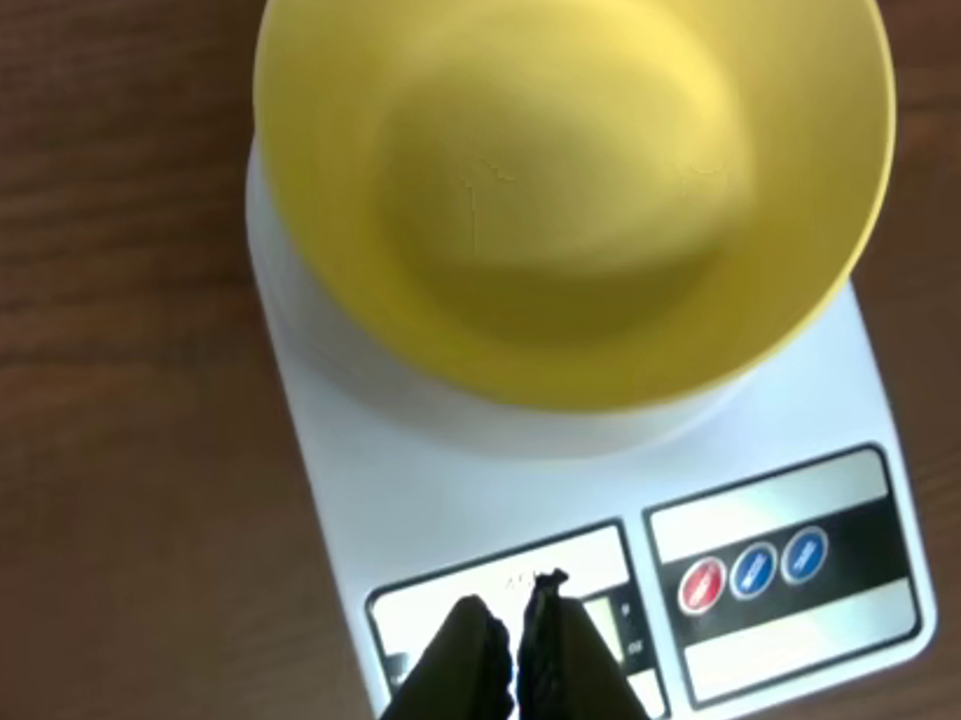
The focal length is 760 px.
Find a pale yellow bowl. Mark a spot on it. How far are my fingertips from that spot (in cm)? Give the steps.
Where the fingertips would meet: pixel (513, 645), depth ≈ 9.5 cm
Pale yellow bowl: pixel (578, 132), depth ≈ 18.1 cm
Forward = object depth − fingertip depth = 18.1 − 9.5 = 8.6 cm
Right of the fingertips ≈ 1.5 cm
Down from the fingertips ≈ -9.2 cm
Distance = √(forward² + right² + down²) = √(8.6² + 1.5² + (-9.2)²) = 12.7 cm
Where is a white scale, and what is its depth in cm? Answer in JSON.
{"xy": [714, 506], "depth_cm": 19.7}
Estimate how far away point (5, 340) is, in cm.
20.8
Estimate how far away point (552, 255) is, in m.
0.18
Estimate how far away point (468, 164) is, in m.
0.18
